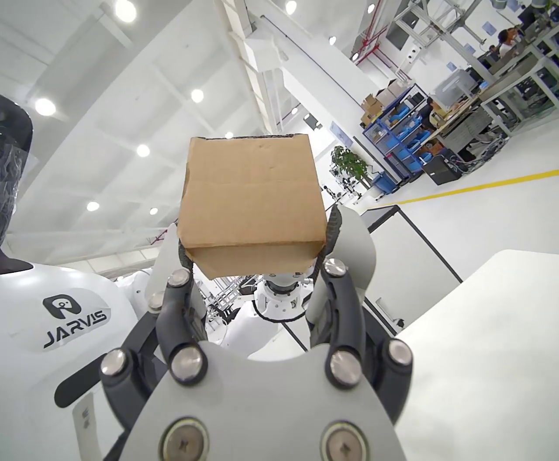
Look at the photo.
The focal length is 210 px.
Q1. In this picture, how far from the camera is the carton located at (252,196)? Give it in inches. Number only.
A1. 4.6

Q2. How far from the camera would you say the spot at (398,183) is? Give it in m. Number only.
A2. 4.860

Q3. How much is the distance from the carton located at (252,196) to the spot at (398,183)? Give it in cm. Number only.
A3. 570.5

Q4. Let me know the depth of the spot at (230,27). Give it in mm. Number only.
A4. 3723

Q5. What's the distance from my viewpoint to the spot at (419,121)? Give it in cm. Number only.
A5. 415.8

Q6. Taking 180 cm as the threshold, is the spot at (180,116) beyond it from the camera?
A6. yes

